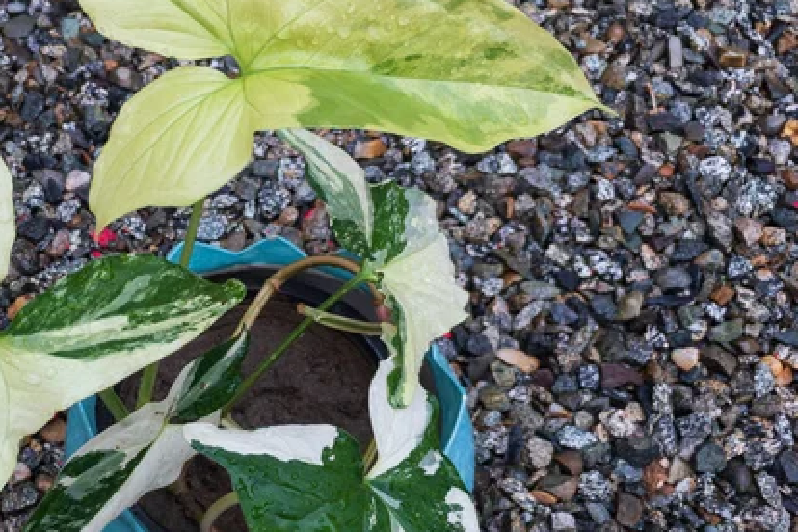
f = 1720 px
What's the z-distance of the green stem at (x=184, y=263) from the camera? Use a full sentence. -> Looking through the camera, the green stem at (x=184, y=263) is about 64.5 cm away.
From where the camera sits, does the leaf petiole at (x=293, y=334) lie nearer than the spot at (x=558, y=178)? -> Yes
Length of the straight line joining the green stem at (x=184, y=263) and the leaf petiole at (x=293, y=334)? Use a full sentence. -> As the crow flies, the green stem at (x=184, y=263) to the leaf petiole at (x=293, y=334) is 4.9 cm.
